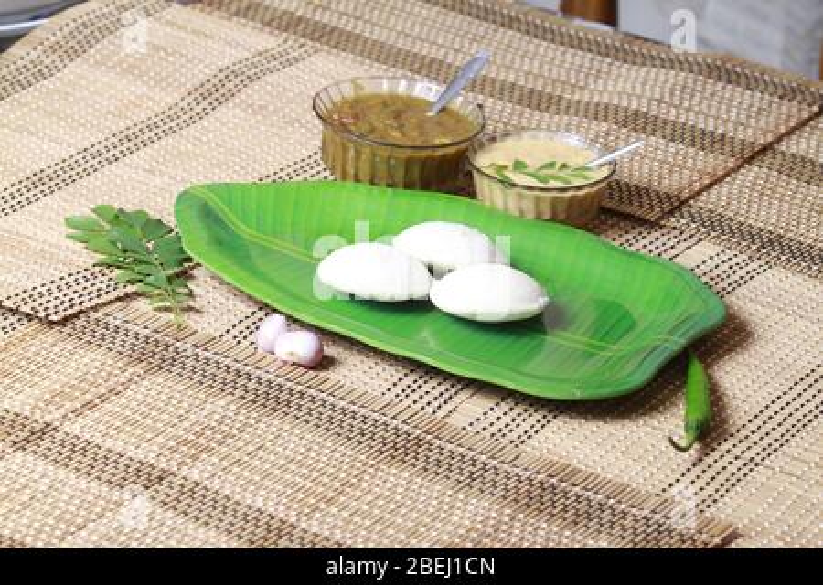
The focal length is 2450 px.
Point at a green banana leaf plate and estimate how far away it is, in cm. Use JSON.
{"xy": [522, 357], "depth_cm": 131.2}
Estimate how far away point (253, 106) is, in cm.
161.8
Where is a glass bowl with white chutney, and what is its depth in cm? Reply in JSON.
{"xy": [540, 174], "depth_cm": 147.0}
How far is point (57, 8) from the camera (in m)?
1.740
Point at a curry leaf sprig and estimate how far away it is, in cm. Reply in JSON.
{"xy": [138, 255], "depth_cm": 139.4}
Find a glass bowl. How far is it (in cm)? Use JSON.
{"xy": [384, 152], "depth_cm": 147.4}
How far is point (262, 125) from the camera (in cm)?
159.2
